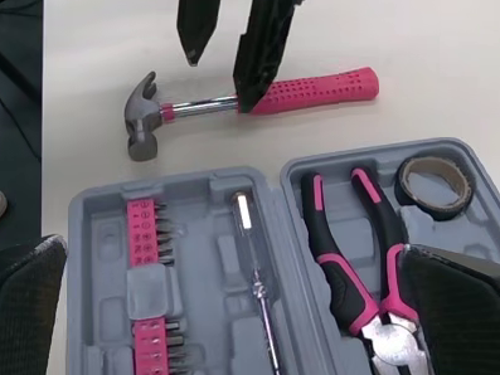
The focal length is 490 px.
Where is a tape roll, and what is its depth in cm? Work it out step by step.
Pixel: (459, 179)
Edges: (398, 168), (469, 200)
Size in pixels = sqrt((469 - 398)^2 + (200 - 168)^2) = 78 px
Actual size: about 4.3 cm
Depth = focal length * actual size / size in pixels = 490 * 4.3 / 78 = 27.0 cm
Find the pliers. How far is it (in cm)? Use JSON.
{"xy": [387, 325], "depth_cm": 24.0}
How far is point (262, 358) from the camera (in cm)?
23.8
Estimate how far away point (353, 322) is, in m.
0.24
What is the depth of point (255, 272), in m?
0.27
